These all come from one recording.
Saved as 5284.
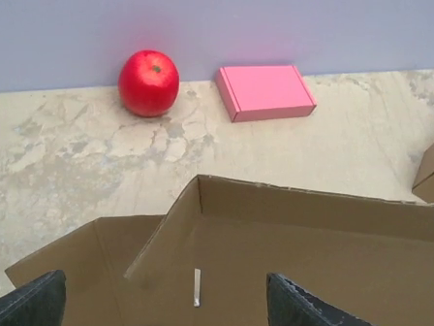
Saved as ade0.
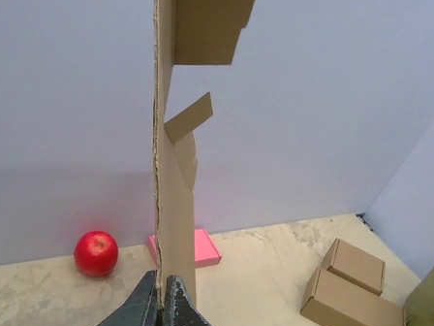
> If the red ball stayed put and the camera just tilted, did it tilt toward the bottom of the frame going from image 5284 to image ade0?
No
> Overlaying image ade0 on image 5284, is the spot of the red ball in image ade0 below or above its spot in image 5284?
Below
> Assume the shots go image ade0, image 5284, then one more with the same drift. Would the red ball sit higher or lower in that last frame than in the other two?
Higher
